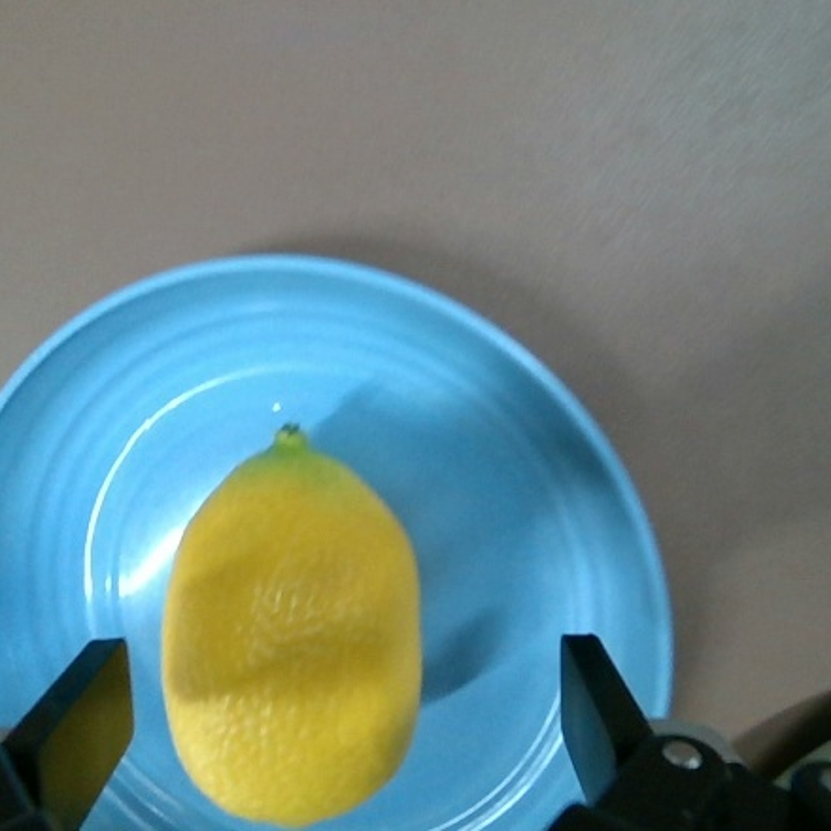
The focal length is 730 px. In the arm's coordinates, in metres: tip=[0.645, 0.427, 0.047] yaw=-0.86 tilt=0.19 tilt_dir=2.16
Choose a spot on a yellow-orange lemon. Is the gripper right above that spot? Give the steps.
Yellow-orange lemon: at (291, 631)
Spot straight below the gripper: (347, 646)
Error right in the picture: about -0.005 m
Error up in the picture: about 0.012 m
Picture right, in the arm's axes = (cos(yaw), sin(yaw)) = (cos(-0.86), sin(-0.86)) = (0.652, -0.758)
Picture up, in the arm's axes = (-sin(yaw), cos(yaw)) = (0.758, 0.652)
Move = error right * picture right + error up * picture up = -0.005 * (0.652, -0.758) + 0.012 * (0.758, 0.652) = (0.006, 0.012) m
Goal = tip + move = (0.645, 0.427) + (0.006, 0.012) = (0.651, 0.439) m
Distance to move = sqrt(0.006^2 + 0.012^2) = 0.013 m
Lined up (within 0.02 m)? 0.013 < 0.02, so yes
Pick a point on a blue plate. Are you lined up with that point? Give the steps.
Blue plate: at (544, 529)
Spot straight below the gripper: (347, 646)
Error right in the picture: about 0.044 m
Error up in the picture: about 0.019 m
Picture right, in the arm's axes = (cos(yaw), sin(yaw)) = (cos(-0.86), sin(-0.86)) = (0.652, -0.758)
Picture up, in the arm's axes = (-sin(yaw), cos(yaw)) = (0.758, 0.652)
Move = error right * picture right + error up * picture up = 0.044 * (0.652, -0.758) + 0.019 * (0.758, 0.652) = (0.043, -0.021) m
Goal = tip + move = (0.645, 0.427) + (0.043, -0.021) = (0.688, 0.406) m
Distance to move = sqrt(0.043^2 + (-0.021)^2) = 0.048 m
Lined up (within 0.02 m)? 0.048 >= 0.02, so no
